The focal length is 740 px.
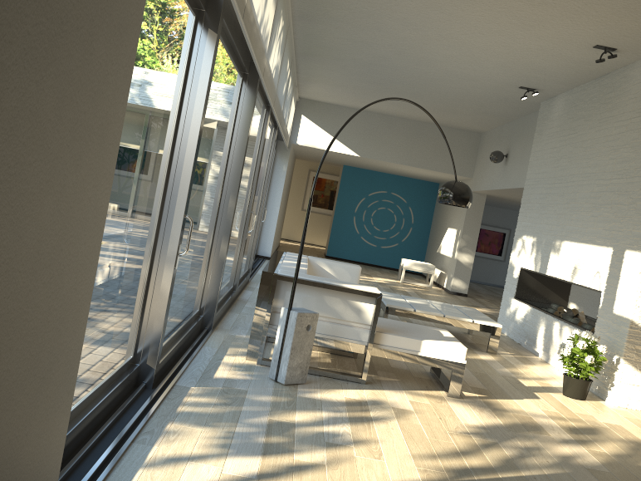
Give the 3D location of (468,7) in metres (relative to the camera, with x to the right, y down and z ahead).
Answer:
(1.26, -1.97, 6.19)

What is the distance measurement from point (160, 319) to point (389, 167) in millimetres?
11243

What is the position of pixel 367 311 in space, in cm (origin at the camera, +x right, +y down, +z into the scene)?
(33, 50, 522)

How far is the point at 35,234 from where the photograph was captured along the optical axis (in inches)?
63.5

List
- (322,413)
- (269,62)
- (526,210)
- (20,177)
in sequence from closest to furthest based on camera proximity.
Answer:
(20,177)
(322,413)
(269,62)
(526,210)

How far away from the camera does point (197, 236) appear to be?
509 centimetres

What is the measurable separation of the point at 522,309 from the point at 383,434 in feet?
17.0

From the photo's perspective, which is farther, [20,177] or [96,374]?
[96,374]

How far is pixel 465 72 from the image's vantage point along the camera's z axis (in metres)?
8.73

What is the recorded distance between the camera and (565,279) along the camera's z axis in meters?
7.62

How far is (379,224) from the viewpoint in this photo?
56.2 feet

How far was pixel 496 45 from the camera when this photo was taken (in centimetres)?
722

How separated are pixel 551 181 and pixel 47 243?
7.72 m

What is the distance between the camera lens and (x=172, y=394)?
4069mm

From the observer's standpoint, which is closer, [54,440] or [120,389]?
[54,440]

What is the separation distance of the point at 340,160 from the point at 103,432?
12.9 metres

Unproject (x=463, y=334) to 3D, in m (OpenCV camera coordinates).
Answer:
(1.68, 1.10, 8.65)

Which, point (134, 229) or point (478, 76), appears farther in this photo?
point (478, 76)

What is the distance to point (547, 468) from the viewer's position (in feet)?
13.2

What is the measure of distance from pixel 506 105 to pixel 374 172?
22.7 ft

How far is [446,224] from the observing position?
606 inches

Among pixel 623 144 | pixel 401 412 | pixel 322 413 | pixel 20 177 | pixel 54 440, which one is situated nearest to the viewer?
pixel 20 177

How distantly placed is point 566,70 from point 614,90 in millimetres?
625
